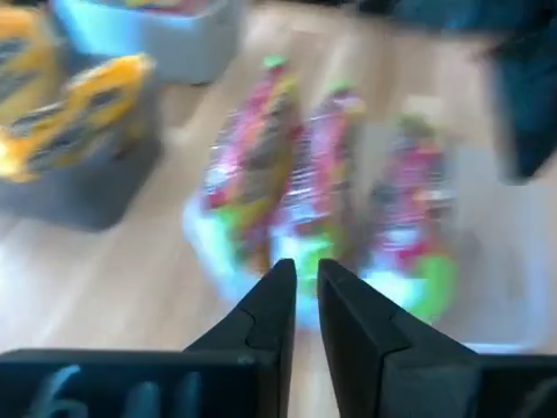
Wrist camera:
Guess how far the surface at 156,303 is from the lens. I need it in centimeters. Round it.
Roughly 27 cm
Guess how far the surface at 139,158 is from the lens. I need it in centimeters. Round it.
Roughly 32 cm
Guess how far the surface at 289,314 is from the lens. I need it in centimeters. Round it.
Roughly 7 cm
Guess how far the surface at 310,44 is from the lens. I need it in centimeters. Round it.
Roughly 51 cm
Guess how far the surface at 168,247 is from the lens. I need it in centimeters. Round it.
Roughly 30 cm
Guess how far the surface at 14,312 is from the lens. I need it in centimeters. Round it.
Roughly 27 cm
